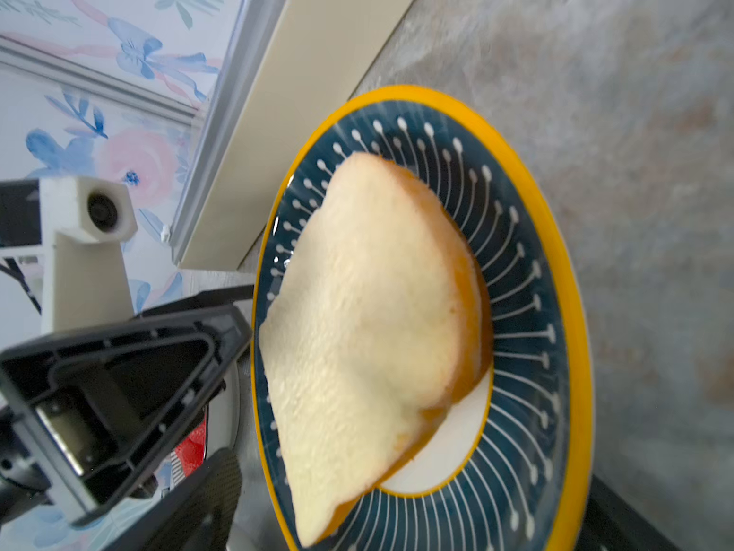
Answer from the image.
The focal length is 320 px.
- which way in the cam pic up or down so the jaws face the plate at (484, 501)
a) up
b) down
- b
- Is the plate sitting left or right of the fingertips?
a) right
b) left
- a
